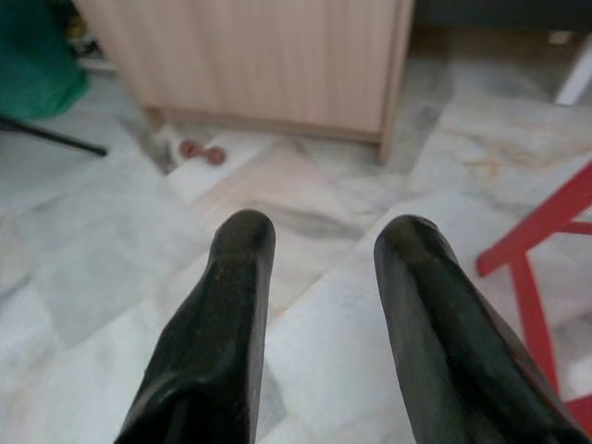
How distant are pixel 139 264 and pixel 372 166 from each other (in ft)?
1.743

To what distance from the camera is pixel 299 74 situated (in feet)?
2.261

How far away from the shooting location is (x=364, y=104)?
0.711 metres

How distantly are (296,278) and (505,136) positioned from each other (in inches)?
22.82

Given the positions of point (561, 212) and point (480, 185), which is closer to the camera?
point (561, 212)

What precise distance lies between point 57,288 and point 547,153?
3.492 ft

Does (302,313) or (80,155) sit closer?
(302,313)

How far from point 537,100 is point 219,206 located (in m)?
0.796

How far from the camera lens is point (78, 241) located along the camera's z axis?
79.6 centimetres

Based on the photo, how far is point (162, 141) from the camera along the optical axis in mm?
928

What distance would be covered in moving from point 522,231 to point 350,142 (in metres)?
0.437

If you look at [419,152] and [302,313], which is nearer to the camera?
[302,313]

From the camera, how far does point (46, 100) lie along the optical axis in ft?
3.254

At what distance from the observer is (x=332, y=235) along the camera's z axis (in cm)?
74.7

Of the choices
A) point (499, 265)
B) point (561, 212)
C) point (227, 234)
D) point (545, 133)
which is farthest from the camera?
point (545, 133)

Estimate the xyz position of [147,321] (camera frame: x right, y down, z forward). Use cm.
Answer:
(-27.6, 17.9, 68.5)

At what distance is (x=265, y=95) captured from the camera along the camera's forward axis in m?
0.756

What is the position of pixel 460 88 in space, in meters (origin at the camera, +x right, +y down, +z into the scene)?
(0.407, -0.341, 0.943)

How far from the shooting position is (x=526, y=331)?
507mm

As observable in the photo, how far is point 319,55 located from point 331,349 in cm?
49.8

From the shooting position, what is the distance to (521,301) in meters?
0.530

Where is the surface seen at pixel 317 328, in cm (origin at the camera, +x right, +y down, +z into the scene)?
(3.2, 18.1, 64.6)

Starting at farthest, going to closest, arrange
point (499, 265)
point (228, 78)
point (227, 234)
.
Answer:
point (228, 78) → point (499, 265) → point (227, 234)
